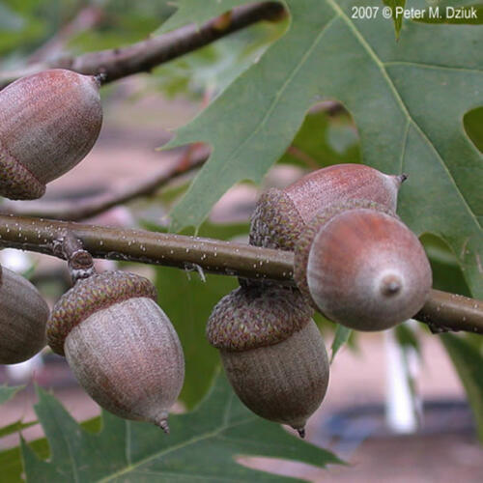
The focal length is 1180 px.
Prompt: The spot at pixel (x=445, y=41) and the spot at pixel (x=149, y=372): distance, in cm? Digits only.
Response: 9.7

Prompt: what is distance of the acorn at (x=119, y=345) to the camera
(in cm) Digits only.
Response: 17.4

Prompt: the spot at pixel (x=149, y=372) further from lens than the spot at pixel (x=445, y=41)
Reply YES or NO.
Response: NO.

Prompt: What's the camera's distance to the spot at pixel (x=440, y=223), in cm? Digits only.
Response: 21.1

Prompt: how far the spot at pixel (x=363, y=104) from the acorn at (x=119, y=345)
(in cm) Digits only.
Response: 8.2

